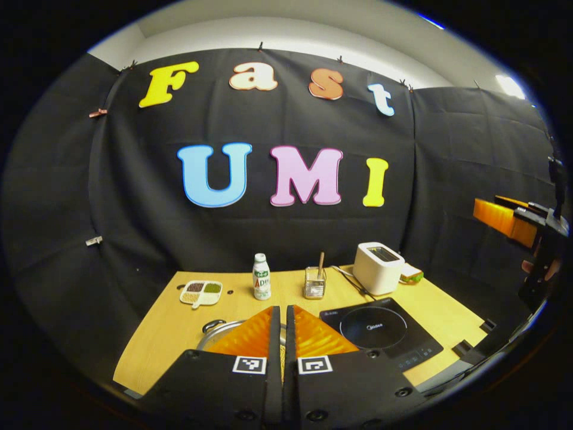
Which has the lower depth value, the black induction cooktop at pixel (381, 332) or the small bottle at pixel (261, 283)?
black induction cooktop

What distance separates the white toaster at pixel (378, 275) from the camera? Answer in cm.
60.5

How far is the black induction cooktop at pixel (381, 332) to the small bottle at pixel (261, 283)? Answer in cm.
43.5

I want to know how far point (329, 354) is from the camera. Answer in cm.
7.0

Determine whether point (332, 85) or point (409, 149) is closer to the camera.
point (332, 85)

